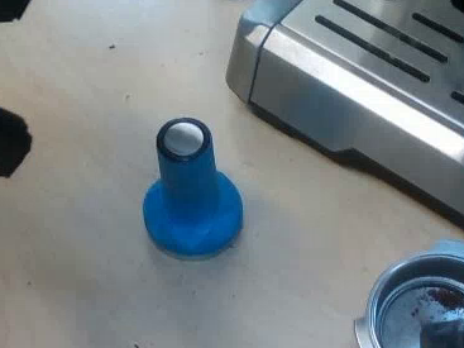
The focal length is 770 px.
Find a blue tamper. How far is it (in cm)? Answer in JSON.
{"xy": [191, 203], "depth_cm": 36.2}
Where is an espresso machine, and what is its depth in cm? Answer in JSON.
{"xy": [450, 70], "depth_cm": 36.9}
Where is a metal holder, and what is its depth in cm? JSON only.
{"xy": [444, 310], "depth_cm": 31.9}
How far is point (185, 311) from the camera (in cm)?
37.3
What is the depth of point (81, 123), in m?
0.43
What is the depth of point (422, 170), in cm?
36.5
